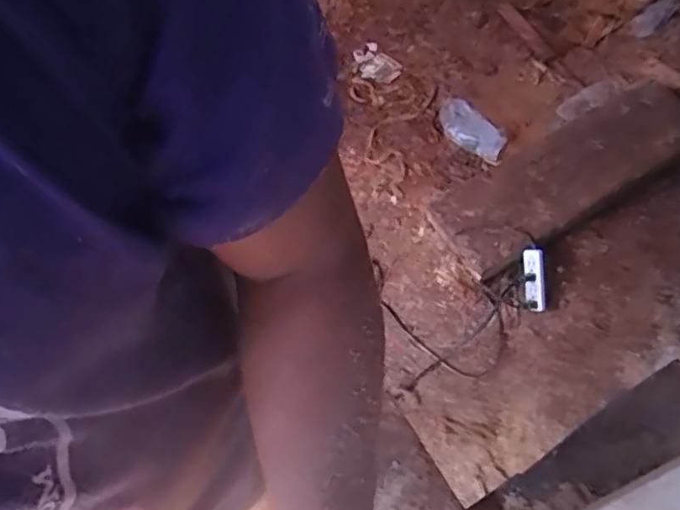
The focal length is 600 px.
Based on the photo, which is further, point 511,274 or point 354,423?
point 511,274

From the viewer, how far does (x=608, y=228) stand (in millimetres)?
1461

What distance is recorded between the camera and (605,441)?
0.521m

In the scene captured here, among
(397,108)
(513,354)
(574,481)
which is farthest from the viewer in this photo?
(397,108)

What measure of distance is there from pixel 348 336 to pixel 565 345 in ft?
3.857

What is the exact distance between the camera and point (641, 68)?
174.9cm

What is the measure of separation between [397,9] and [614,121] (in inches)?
29.78

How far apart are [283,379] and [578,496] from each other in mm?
308

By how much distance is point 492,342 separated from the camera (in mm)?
1384

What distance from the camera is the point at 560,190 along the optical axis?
1426 millimetres

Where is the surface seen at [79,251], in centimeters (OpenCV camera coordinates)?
(-7.9, -0.1, 18.8)

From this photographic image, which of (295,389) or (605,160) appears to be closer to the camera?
(295,389)

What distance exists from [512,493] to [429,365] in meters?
0.877

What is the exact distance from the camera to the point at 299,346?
0.336 metres

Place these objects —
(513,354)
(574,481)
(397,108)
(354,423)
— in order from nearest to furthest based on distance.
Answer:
1. (354,423)
2. (574,481)
3. (513,354)
4. (397,108)

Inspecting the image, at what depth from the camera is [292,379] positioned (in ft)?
1.108

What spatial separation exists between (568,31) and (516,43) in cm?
16.8

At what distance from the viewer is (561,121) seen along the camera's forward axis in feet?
5.287

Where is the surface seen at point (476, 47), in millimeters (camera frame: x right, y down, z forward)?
(399, -606, 1762)

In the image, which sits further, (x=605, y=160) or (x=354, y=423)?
(x=605, y=160)

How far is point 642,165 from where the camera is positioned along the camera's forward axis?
1.466 metres

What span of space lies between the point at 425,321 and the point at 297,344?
3.668ft

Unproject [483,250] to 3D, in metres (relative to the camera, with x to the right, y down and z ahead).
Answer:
(0.329, -0.009, 1.371)
